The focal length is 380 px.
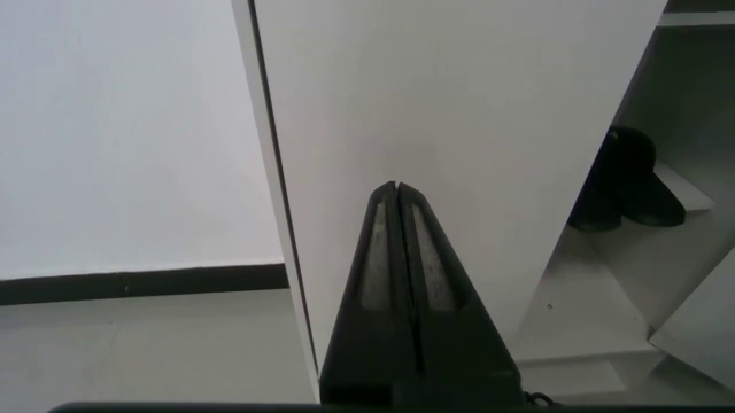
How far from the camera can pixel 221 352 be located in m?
0.640

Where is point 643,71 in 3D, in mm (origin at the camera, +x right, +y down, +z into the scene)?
(395, -195, 521)

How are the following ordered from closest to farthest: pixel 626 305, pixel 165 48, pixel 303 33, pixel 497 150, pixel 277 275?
1. pixel 303 33
2. pixel 497 150
3. pixel 165 48
4. pixel 626 305
5. pixel 277 275

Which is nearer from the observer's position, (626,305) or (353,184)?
(353,184)

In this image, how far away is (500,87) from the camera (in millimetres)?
235

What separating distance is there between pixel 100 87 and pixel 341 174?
420mm

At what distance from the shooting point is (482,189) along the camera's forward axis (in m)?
0.286

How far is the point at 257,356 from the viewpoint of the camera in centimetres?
63.6

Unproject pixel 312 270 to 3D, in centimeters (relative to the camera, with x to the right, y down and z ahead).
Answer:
(-4.4, 5.2, 32.6)

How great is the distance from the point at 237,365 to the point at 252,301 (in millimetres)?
123

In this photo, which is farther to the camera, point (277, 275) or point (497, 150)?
point (277, 275)

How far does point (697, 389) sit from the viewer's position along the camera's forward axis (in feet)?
1.996

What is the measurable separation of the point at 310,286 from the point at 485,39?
24.0 cm

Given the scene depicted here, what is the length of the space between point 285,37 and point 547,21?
0.149 meters

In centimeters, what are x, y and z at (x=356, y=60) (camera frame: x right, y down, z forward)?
(-0.4, -8.7, 21.6)

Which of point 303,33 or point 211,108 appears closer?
point 303,33

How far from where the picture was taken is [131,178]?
57.0cm

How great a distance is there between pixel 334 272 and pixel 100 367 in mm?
553

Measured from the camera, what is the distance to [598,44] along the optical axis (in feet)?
0.733

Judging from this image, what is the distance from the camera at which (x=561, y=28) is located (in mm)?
215

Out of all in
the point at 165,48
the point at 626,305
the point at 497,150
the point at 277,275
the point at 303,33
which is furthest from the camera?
the point at 277,275

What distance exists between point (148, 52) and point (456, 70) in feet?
1.372

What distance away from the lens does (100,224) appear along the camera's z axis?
0.619 m
